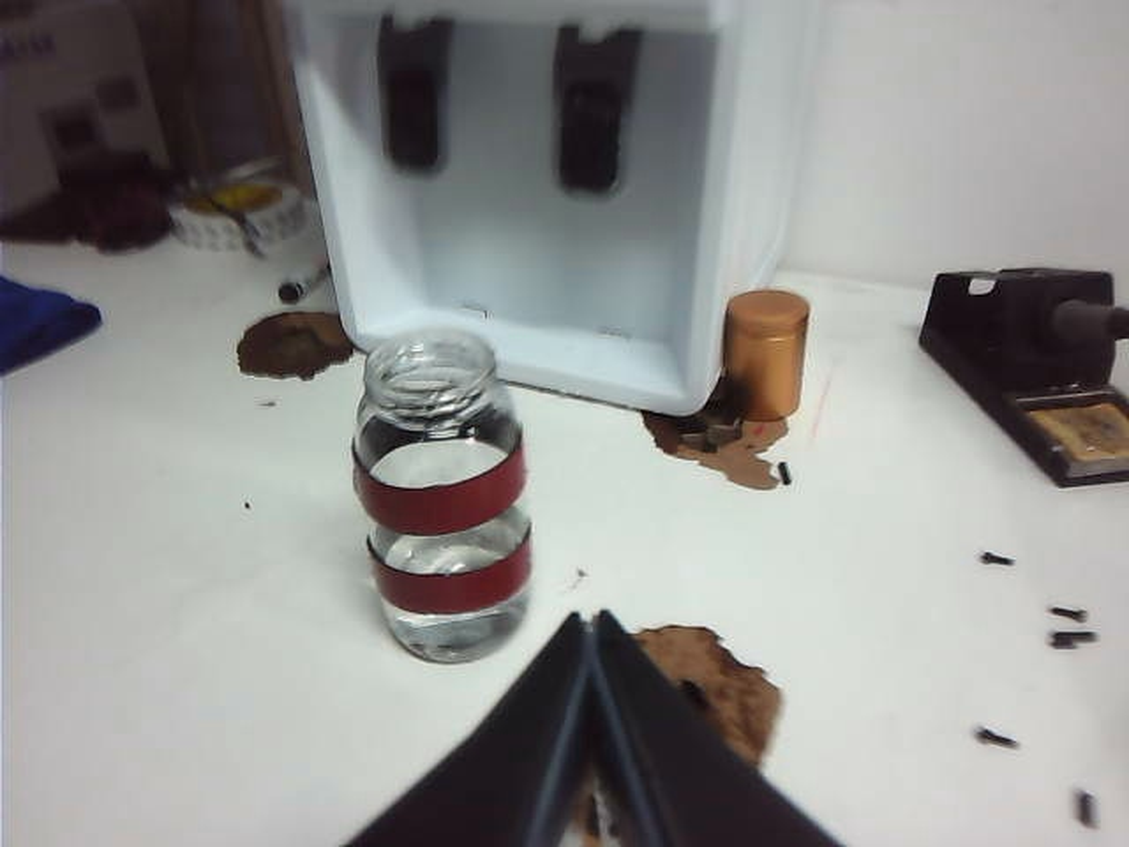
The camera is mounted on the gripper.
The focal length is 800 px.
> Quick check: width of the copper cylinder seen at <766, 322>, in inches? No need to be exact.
Looks like 2 inches.
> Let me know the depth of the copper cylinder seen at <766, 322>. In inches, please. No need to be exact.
Estimated at 18 inches.
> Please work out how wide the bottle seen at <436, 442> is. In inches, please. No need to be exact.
I'd say 2 inches.
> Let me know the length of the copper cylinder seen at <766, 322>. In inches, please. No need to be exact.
Somewhere around 3 inches.
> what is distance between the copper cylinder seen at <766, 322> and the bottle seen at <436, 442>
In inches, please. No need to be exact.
~9 inches
